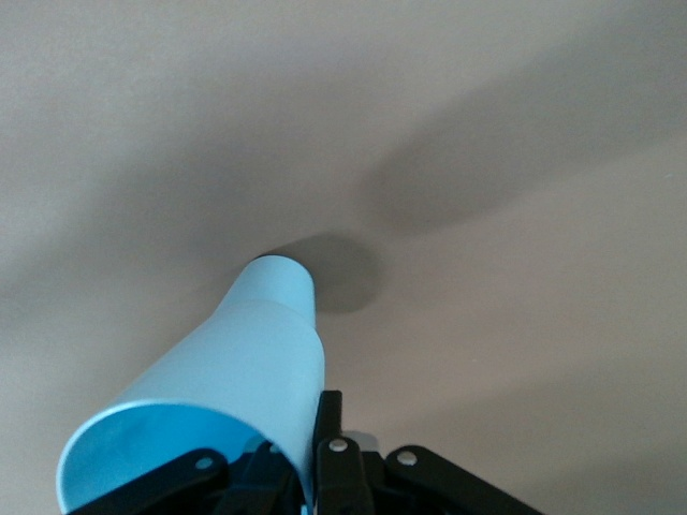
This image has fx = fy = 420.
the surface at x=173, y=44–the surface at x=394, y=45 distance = 12 cm.
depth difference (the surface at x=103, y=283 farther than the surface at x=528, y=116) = 8 cm.
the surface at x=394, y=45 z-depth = 22 cm.
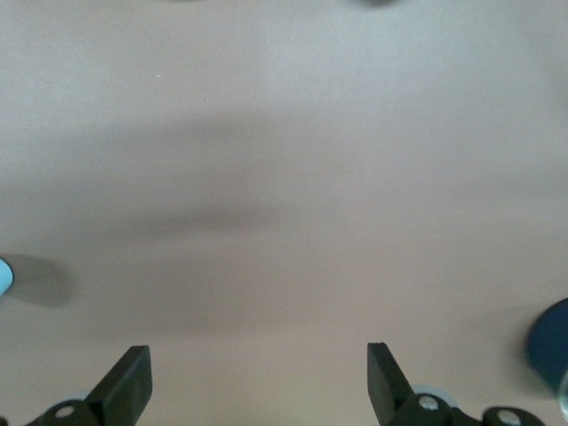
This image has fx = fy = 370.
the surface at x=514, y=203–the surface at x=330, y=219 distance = 23 cm.
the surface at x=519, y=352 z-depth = 54 cm.
